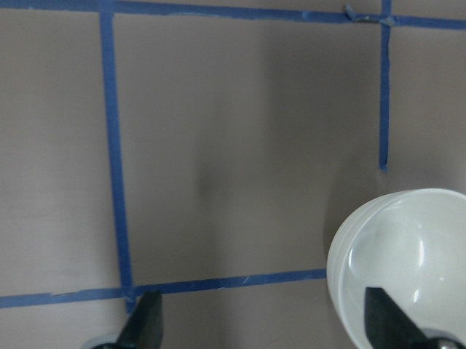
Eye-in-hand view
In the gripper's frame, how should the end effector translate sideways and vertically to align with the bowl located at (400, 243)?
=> Right by 15.3 cm, then down by 2.9 cm
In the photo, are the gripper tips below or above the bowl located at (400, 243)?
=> Below
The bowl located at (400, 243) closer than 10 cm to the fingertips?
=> No
